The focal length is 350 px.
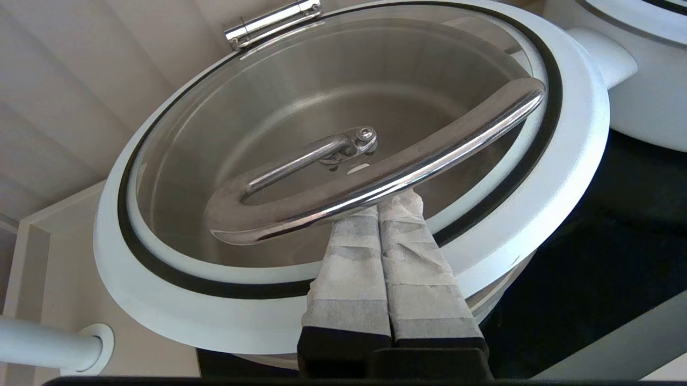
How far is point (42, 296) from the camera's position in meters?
0.410

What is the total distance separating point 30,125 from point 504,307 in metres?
0.534

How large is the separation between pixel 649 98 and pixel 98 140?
58.9cm

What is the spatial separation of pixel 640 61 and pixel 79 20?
0.518 m

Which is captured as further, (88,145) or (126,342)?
(88,145)

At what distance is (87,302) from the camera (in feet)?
1.285

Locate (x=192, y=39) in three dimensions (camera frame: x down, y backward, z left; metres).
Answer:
(-0.187, -0.398, 0.170)

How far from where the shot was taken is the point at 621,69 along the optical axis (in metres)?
0.289

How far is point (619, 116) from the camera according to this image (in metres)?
0.329

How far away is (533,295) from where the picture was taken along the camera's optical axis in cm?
30.5

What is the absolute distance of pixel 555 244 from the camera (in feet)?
1.066

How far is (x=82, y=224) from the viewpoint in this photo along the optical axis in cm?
46.3

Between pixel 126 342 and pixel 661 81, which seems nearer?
pixel 661 81

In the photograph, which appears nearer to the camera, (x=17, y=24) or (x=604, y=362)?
(x=604, y=362)

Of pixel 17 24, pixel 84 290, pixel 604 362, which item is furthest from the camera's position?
pixel 84 290

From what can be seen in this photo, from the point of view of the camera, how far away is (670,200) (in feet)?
1.069

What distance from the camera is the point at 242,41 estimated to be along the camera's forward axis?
1.232 feet

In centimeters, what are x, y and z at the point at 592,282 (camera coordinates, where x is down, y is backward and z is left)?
(7.1, -30.2, -22.0)

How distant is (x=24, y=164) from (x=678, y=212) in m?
0.706

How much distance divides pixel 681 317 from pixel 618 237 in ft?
0.245

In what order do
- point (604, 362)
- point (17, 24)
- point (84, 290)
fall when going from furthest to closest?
point (84, 290), point (17, 24), point (604, 362)

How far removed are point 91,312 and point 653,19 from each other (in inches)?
23.53

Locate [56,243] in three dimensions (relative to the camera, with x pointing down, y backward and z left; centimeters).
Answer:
(5.4, -45.4, 37.0)
